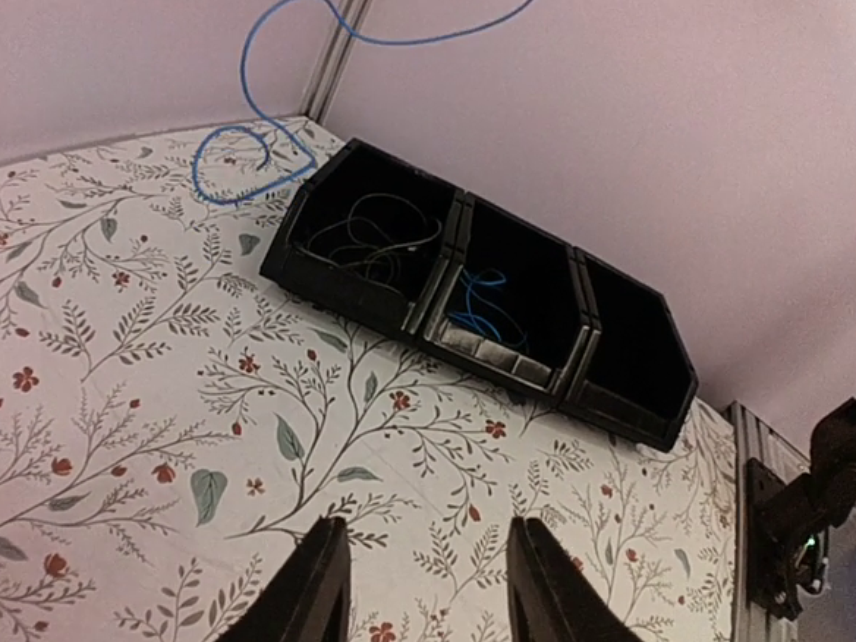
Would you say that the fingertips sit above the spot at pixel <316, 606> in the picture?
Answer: yes
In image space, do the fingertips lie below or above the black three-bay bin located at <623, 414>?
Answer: below
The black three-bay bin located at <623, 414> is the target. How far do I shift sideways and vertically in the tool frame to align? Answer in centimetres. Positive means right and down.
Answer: (15.6, 16.5)
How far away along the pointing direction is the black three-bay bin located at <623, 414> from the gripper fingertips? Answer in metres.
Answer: 0.230
